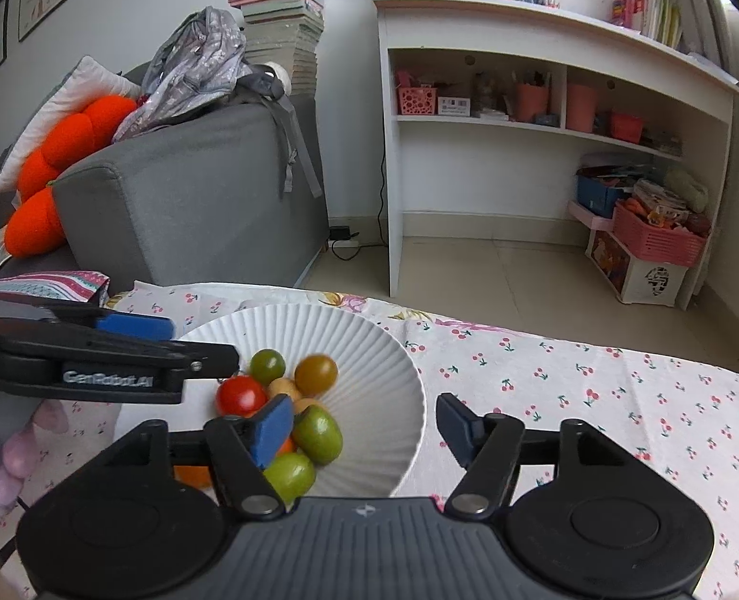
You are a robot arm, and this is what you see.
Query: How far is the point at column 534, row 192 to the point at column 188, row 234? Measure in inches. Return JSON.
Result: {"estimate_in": 44.0}
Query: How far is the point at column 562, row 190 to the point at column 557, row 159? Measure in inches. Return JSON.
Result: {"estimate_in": 4.6}
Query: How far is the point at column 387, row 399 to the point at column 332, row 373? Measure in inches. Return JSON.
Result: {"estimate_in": 1.6}
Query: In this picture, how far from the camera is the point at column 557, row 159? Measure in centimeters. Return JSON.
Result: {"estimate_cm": 105.1}
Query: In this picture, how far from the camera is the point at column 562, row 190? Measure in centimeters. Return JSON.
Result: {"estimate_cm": 110.8}
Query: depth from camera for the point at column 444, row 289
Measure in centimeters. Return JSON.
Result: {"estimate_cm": 100.0}
